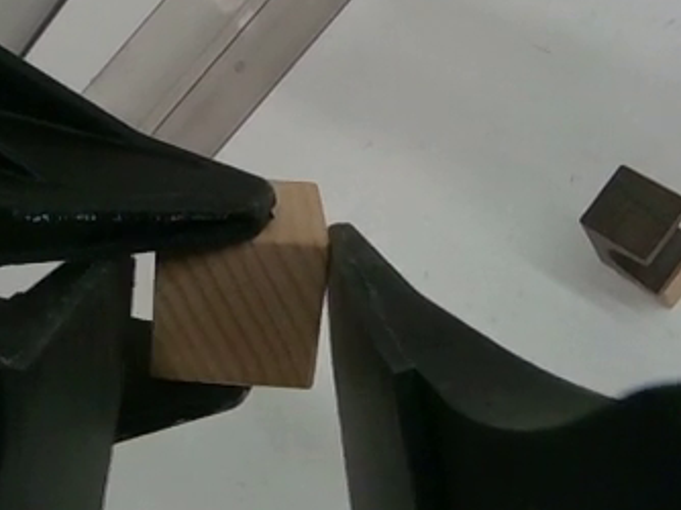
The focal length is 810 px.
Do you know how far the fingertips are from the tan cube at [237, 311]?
1.4 cm

